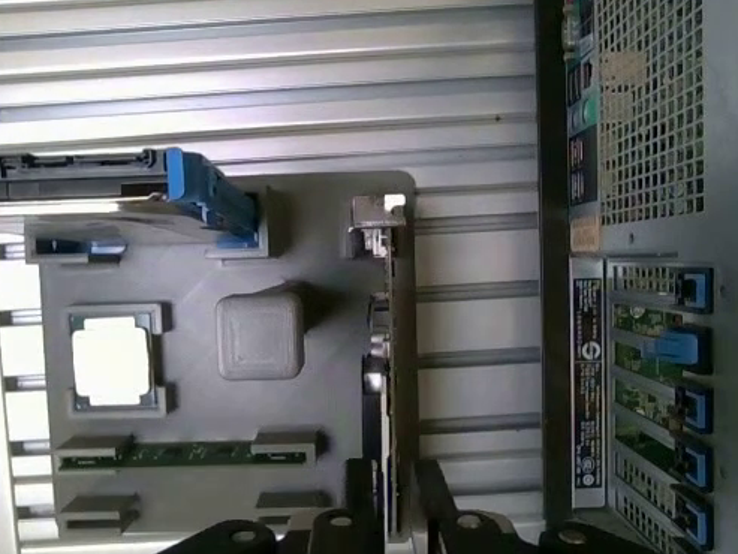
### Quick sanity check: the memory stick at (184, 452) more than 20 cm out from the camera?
yep

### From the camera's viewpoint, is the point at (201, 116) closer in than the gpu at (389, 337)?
nope

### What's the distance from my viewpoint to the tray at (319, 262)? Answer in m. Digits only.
0.340

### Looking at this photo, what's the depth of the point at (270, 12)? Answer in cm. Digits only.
34.0

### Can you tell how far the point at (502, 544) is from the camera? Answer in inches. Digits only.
3.9

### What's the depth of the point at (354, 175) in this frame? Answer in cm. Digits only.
34.0

